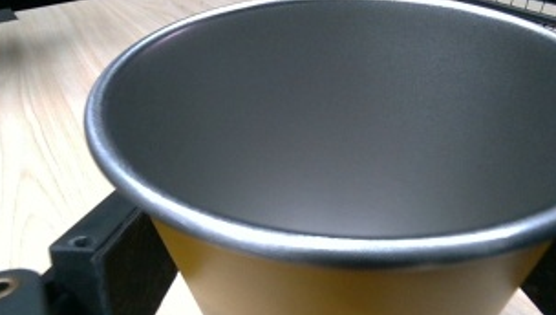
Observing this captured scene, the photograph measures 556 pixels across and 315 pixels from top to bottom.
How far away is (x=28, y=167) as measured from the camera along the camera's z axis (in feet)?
0.790

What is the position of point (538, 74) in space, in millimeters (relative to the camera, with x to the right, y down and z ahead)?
(47, -15, 69)

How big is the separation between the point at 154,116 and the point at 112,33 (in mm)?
390

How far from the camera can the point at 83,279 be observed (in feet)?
0.210

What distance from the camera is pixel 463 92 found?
79 mm

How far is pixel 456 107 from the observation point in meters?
0.080

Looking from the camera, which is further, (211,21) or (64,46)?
(64,46)

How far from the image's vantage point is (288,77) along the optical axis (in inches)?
3.53

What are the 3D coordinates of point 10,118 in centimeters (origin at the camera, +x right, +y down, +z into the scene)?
(-18.8, -2.8, 28.9)

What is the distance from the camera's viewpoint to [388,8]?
0.087 meters

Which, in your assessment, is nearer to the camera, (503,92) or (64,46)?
(503,92)

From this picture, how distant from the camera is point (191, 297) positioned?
0.162 meters

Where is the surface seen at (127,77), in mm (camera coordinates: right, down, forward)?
(-26, -14, 71)

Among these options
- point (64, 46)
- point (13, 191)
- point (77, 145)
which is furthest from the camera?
point (64, 46)

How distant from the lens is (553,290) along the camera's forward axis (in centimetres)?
7.5

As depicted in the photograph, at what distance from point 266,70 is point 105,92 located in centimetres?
3.5

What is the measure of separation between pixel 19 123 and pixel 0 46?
17.1cm

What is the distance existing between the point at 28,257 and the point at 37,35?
0.319 meters

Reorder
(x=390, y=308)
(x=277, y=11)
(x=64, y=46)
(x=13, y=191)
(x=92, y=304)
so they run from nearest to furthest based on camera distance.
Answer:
(x=390, y=308) < (x=92, y=304) < (x=277, y=11) < (x=13, y=191) < (x=64, y=46)

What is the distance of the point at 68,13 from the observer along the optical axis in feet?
1.567

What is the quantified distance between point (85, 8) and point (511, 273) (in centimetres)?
55.2

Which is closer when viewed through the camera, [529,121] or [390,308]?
[390,308]
